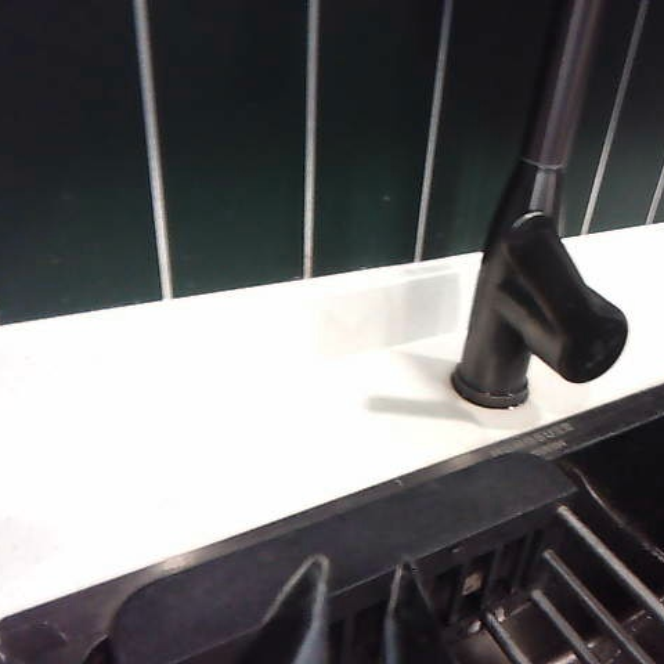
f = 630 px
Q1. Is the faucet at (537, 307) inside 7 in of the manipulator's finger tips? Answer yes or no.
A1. No

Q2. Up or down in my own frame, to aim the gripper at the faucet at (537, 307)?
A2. Down

